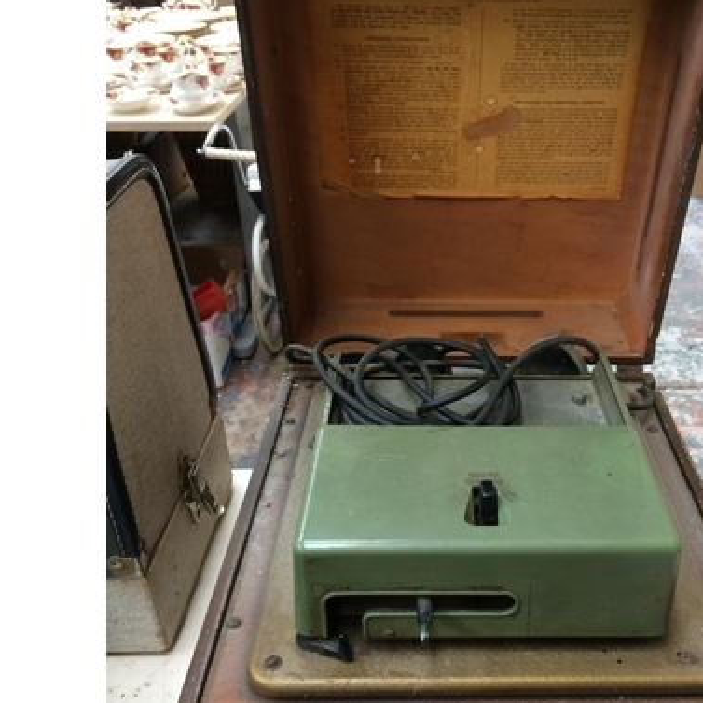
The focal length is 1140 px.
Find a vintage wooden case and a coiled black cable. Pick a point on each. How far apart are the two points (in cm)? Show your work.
Vintage wooden case: at (155, 418), depth: about 91.3 cm
Coiled black cable: at (420, 379), depth: about 93.7 cm
Difference in the image plane: about 21.3 cm
Depth difference = 93.7 - 91.3 = 2.4 cm
Straight-line distance = sqrt(difference in the image plane^2 + depth difference^2) = sqrt(21.3^2 + 2.4^2) = 21.4 cm
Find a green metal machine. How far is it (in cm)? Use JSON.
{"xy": [487, 524], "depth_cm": 73.1}
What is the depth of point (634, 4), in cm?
93.5
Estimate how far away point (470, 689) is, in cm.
72.9
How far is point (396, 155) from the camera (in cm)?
100.8
